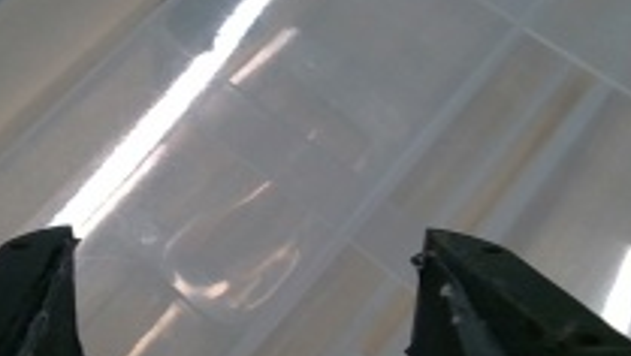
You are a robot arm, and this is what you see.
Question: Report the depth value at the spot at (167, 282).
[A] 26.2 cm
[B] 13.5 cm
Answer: [A]

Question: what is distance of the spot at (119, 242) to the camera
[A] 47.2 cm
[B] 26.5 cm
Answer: [B]

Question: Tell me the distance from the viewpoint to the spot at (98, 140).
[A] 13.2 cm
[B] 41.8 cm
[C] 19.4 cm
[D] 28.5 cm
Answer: [D]

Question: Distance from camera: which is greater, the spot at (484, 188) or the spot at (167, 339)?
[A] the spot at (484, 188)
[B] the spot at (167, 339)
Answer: [A]

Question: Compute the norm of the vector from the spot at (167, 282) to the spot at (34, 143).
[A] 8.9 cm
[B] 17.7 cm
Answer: [A]

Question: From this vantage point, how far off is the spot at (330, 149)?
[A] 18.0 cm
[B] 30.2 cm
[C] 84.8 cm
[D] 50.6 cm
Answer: [B]

